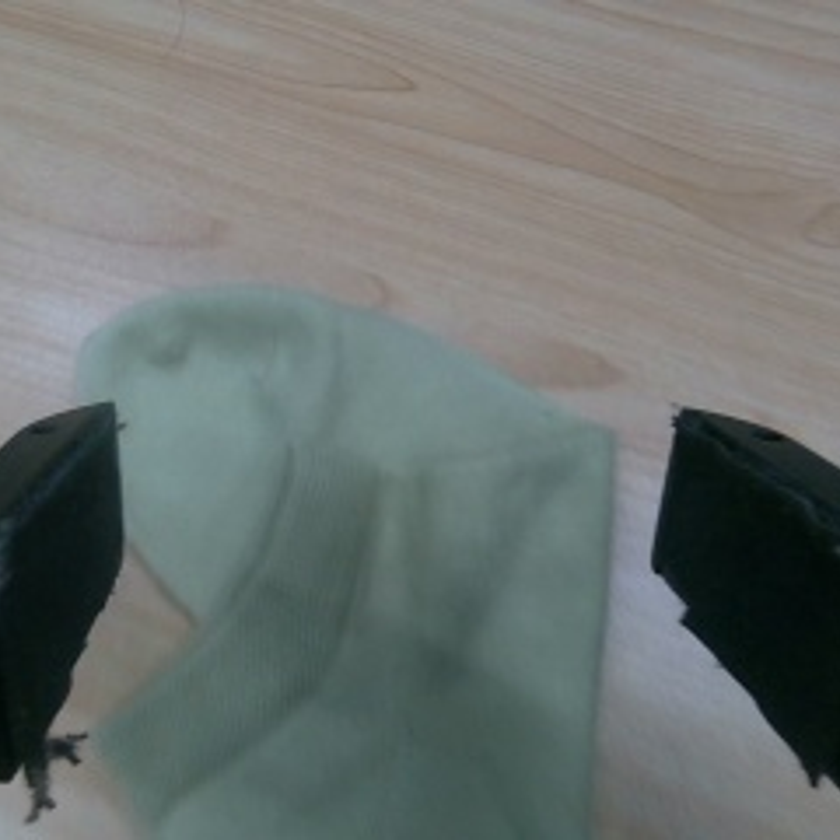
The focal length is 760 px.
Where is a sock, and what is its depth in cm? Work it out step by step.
Pixel: (369, 491)
Edge pixels: (153, 564), (605, 559)
Span in the image = √((605 - 153)² + (564 - 559)²) = 452 px
Real span ≈ 8.6 cm
Depth = focal length · real span / span in the image = 760 · 8.6 / 452 = 14.5 cm
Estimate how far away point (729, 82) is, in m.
0.20
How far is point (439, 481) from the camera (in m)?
0.15
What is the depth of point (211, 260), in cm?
17.4
